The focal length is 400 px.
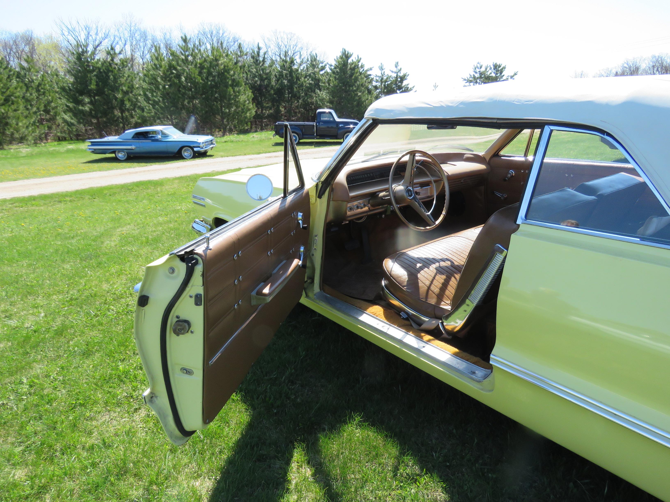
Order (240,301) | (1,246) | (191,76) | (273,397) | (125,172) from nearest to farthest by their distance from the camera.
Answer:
(240,301) → (273,397) → (1,246) → (125,172) → (191,76)

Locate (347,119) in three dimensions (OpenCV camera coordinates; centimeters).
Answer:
(66, -703, 2145)

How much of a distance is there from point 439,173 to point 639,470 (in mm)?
2373

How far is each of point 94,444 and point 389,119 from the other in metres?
2.45

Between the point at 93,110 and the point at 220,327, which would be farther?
the point at 93,110

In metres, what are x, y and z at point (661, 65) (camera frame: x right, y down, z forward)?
(16.37, -9.30, 20.11)

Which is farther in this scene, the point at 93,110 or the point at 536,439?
the point at 93,110

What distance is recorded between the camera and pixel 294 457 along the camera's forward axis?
213 centimetres

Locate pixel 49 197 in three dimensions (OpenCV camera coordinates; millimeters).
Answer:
(-6275, -1182, 8820)

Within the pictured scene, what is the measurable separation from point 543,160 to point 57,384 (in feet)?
10.6

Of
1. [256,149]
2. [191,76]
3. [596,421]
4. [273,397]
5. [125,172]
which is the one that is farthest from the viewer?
[191,76]

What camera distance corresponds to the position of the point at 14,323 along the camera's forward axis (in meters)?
3.51

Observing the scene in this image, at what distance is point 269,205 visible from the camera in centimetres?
222

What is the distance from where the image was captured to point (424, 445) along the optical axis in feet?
7.15

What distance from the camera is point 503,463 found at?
204cm

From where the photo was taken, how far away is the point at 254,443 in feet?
7.30

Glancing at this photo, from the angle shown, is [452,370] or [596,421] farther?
[452,370]

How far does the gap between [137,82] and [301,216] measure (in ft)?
87.4

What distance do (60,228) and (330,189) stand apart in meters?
5.80

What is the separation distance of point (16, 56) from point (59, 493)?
5537 centimetres

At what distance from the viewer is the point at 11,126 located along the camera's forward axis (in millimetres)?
20016

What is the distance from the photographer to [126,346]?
315 centimetres

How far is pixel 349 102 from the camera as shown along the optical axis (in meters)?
28.9
